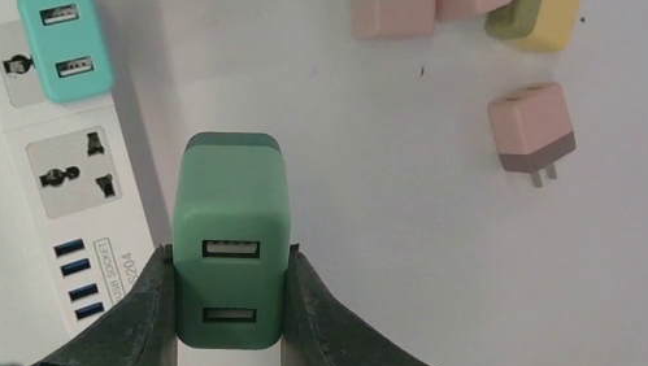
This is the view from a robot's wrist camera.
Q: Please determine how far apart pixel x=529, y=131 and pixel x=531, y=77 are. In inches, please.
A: approx. 2.0 inches
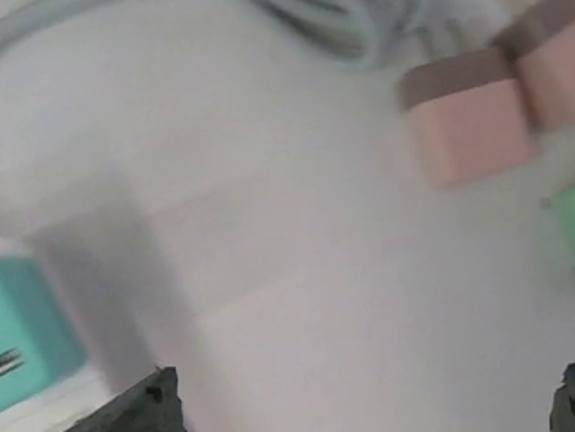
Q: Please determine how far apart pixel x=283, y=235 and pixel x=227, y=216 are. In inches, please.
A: approx. 0.9 inches
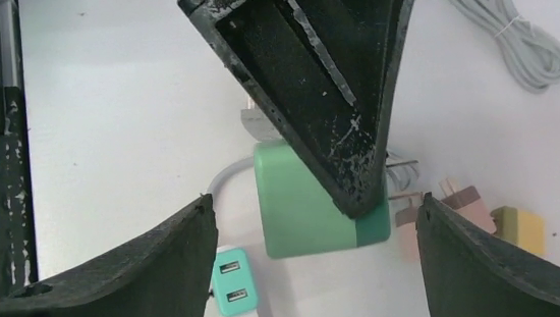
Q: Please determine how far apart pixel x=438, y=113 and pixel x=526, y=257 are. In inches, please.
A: approx. 15.1 inches
